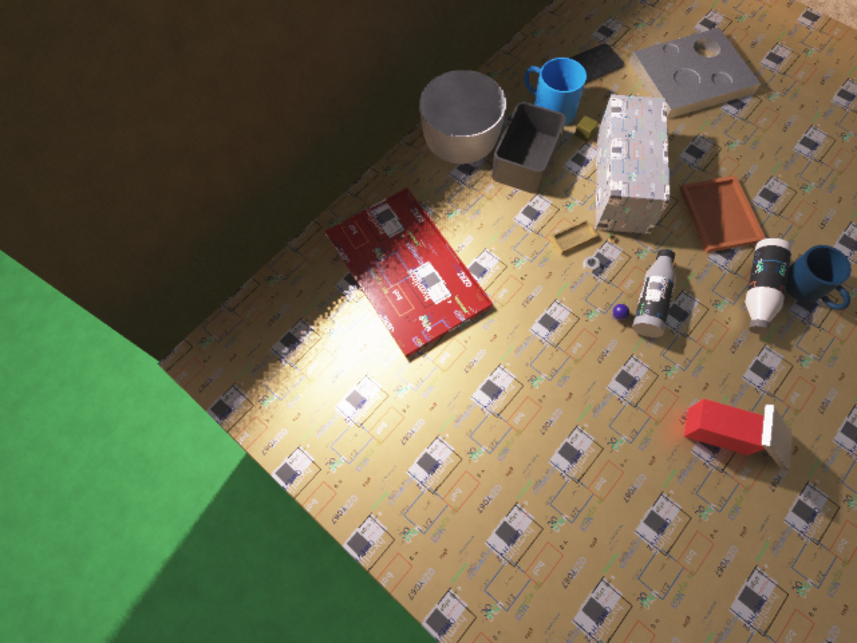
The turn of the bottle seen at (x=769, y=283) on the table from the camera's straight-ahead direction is 25°.
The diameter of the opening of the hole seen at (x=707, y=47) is 5.5 centimetres.
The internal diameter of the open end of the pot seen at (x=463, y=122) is 16.0 centimetres.
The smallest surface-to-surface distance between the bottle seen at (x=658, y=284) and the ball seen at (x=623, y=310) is 1.0 centimetres.
